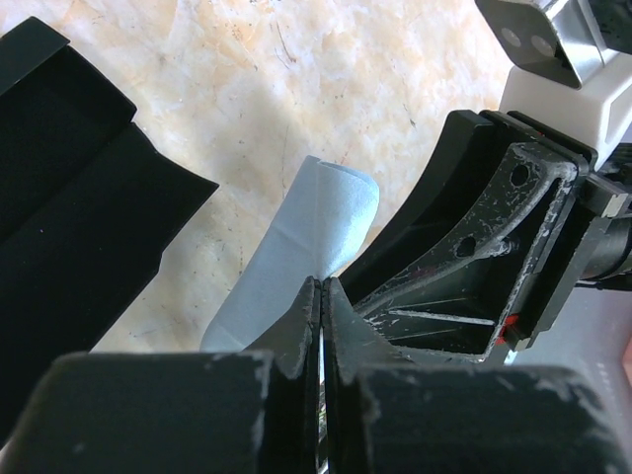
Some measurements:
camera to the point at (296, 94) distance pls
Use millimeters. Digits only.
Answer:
261
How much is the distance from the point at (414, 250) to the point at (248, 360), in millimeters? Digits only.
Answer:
157
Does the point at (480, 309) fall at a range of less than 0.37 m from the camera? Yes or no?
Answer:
yes
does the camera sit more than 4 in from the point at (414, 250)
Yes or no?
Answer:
yes
